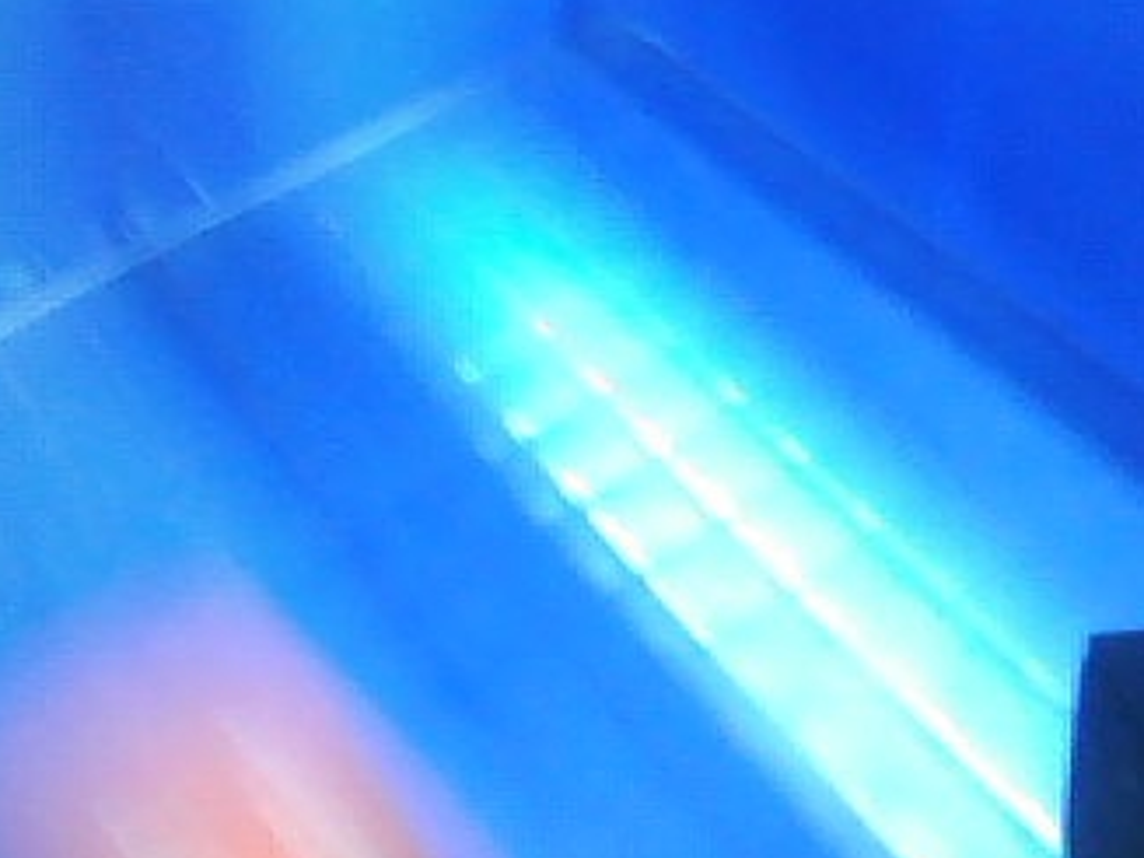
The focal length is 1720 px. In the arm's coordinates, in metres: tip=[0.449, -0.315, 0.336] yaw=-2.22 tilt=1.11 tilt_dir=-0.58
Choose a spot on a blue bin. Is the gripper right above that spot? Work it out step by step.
Blue bin: at (949, 8)
Spot straight below the gripper: below the image
Offset right in the image ≈ 0.089 m
Offset up in the image ≈ 0.213 m
Image right, in the arm's axes = (cos(yaw), sin(yaw)) = (cos(-2.22), sin(-2.22)) = (-0.605, -0.797)
Image up, in the arm's axes = (-sin(yaw), cos(yaw)) = (0.797, -0.605)
Move = offset right × image right + offset up × image up = 0.089 × (-0.605, -0.797) + 0.213 × (0.797, -0.605) = (0.116, -0.200) m
Target = tip + move = (0.449, -0.315) + (0.116, -0.200) = (0.565, -0.515) m
Distance to move = √(0.116² + (-0.200)²) = 0.231 m
Lined up (within 0.02 m)? 0.231 ≥ 0.02, so no
